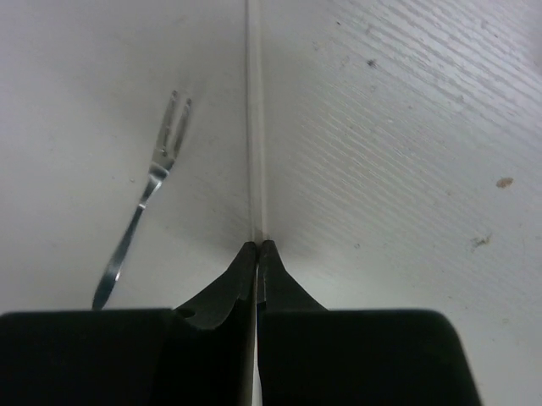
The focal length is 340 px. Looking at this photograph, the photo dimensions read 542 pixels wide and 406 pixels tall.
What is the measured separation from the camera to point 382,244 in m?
0.145

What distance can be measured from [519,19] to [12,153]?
7.99 inches

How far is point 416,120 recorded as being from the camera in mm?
124

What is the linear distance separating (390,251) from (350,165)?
4.4 centimetres

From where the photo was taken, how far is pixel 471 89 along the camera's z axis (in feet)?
0.388

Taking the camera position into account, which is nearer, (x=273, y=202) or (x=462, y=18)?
(x=462, y=18)

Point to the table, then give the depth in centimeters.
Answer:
(406,127), 12.5 centimeters

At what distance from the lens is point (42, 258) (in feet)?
0.547

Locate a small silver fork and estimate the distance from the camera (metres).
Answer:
(157, 173), 0.143 metres

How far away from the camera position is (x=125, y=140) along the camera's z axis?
0.454 ft

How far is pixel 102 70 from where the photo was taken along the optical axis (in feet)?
0.421

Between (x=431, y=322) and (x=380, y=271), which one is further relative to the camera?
(x=380, y=271)

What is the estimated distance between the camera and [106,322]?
0.033m

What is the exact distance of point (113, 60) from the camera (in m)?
0.126

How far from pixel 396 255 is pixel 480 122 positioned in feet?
0.203

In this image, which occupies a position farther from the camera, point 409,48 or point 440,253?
point 440,253

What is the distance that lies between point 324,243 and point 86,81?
11.8 cm

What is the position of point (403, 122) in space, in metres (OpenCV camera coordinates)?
(0.049, -0.031, 0.125)

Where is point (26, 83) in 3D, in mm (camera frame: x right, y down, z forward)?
(-99, -49, 133)
